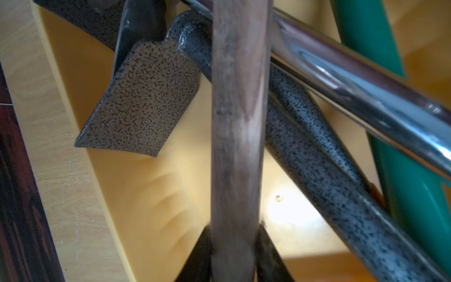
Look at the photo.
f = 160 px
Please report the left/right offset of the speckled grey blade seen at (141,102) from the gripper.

69 mm to the left

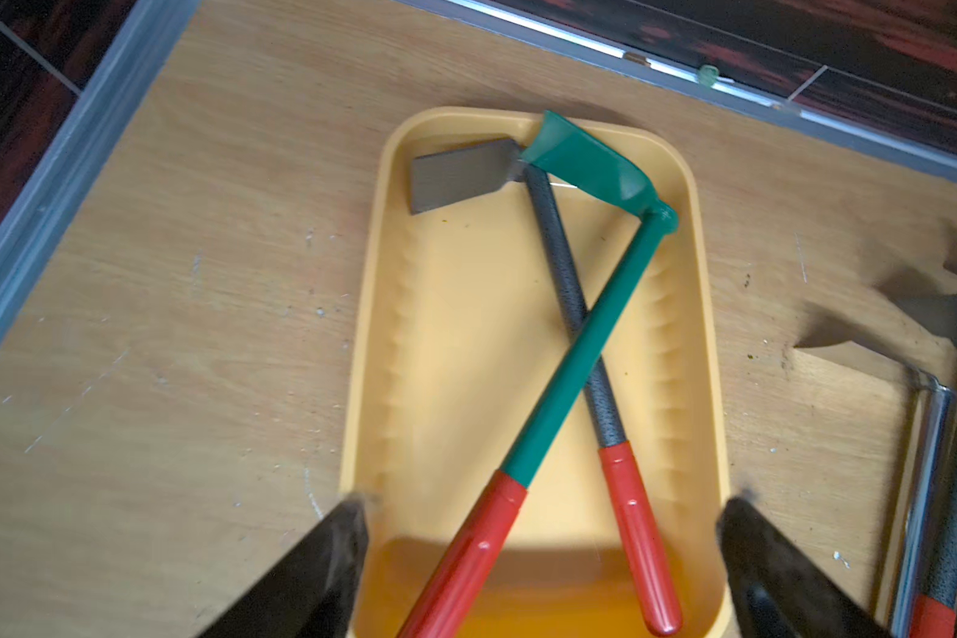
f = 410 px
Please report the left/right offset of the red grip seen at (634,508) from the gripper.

68 mm to the right

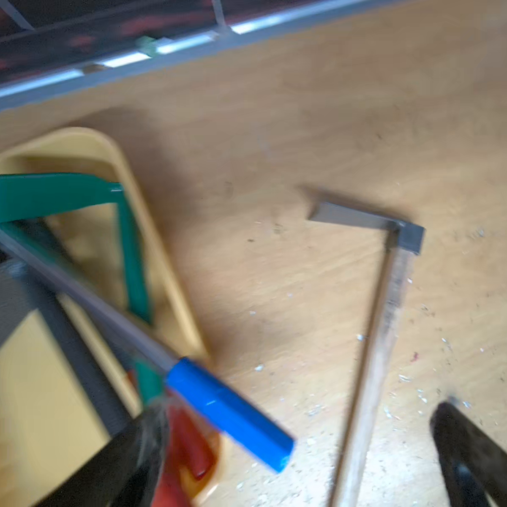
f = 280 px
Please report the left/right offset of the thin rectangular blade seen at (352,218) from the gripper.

71 mm to the right

